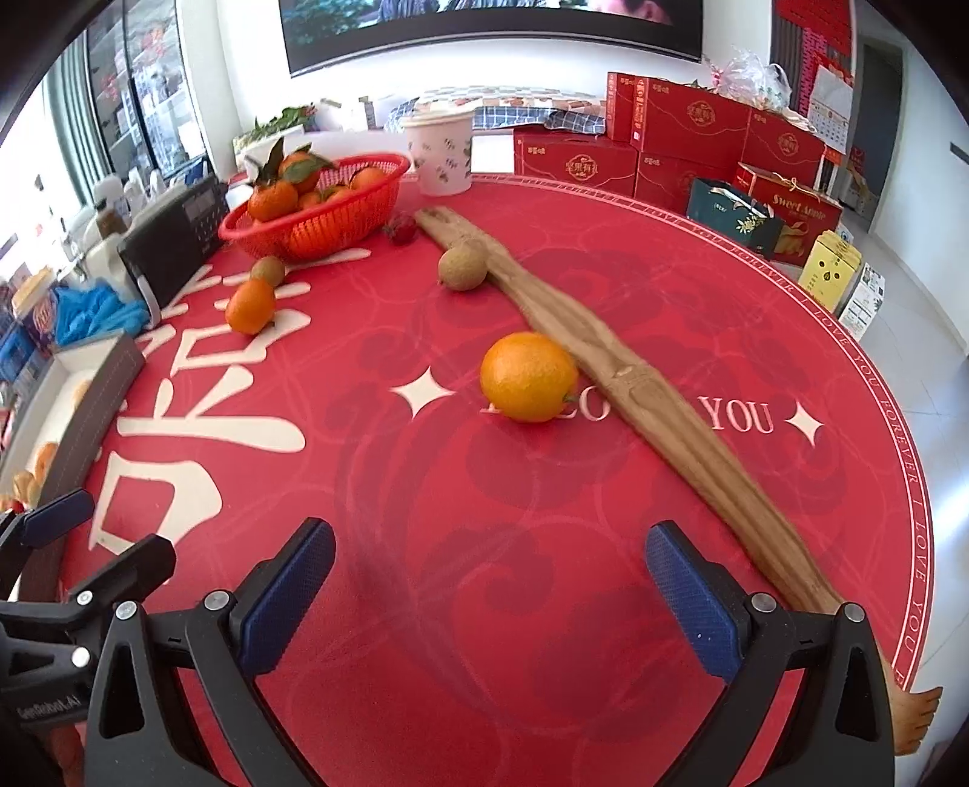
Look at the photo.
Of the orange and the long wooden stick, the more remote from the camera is the long wooden stick.
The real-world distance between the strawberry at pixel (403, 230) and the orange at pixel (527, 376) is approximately 18.1 cm.
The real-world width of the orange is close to 3.7 cm.
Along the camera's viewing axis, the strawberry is 24.3 cm out.
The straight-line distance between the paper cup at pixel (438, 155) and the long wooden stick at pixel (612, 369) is 26.5 cm.
